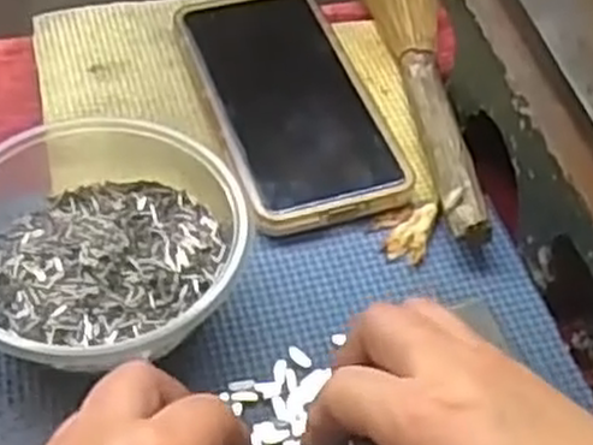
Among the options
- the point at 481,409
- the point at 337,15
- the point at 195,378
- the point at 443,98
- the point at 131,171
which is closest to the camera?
the point at 481,409

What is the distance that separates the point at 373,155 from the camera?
42.7 cm

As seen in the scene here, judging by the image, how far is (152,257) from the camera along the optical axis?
366 millimetres

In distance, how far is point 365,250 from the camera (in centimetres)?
40.6

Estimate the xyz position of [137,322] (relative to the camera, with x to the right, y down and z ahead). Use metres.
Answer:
(-0.060, 0.038, 0.351)

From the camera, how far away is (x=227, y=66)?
460 millimetres

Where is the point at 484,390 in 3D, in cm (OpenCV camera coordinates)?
(5.7, 5.1, 28.1)

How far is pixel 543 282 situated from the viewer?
15.55 inches

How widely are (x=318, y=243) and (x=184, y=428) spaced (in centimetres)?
15.6

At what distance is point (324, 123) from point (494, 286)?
0.369 ft

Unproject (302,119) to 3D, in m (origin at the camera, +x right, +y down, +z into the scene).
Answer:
(0.003, -0.049, 0.439)

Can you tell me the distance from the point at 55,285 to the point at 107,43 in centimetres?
17.6

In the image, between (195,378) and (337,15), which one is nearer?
(195,378)

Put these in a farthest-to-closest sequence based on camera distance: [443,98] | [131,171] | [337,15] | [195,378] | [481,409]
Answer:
1. [337,15]
2. [443,98]
3. [131,171]
4. [195,378]
5. [481,409]

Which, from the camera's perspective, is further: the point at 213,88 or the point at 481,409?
the point at 213,88

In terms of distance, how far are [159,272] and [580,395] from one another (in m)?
0.174

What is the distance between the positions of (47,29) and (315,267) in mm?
210

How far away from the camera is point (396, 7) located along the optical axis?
50.2 cm

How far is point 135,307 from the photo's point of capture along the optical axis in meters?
0.354

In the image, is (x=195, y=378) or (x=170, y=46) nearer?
(x=195, y=378)

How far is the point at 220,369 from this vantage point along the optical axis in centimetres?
36.1

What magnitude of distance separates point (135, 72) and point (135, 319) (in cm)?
16.9

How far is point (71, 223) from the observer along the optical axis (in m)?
0.383
